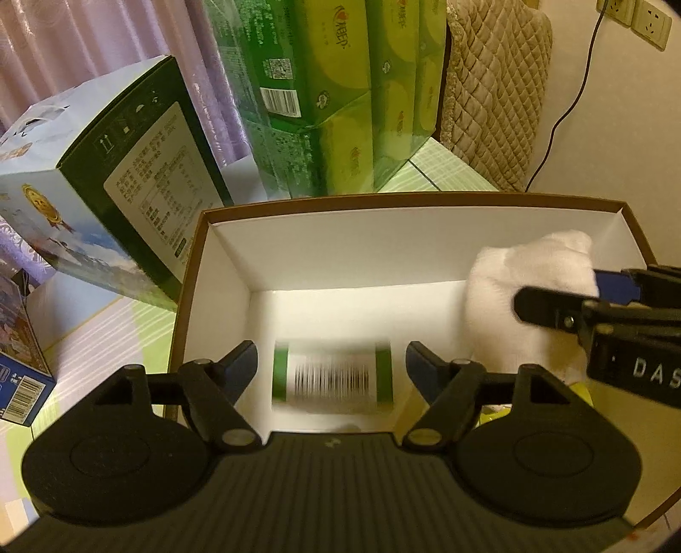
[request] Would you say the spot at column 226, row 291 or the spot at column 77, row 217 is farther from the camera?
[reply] The spot at column 226, row 291
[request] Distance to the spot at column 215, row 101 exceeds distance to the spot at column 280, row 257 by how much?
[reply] 74.5cm
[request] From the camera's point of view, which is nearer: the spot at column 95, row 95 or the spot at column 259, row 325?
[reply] The spot at column 95, row 95
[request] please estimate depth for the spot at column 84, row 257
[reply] 22.6cm
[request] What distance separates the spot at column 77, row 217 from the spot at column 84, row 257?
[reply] 9.1cm
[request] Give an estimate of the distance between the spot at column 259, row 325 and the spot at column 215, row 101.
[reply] 104.1cm
